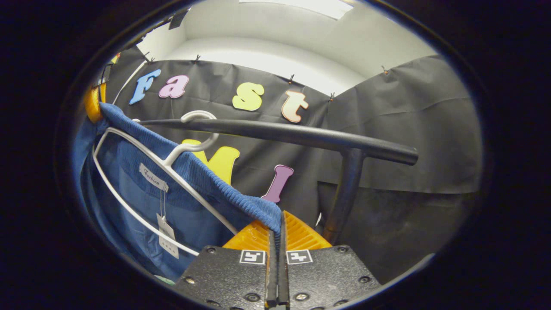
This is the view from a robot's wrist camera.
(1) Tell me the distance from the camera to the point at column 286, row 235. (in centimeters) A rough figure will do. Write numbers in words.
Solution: Nine centimetres
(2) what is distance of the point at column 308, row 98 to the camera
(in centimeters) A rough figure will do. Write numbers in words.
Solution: Ninety-five centimetres
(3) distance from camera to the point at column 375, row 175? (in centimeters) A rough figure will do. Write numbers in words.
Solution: Forty-eight centimetres
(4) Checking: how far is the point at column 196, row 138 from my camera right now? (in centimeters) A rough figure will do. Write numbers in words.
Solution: Seventy centimetres
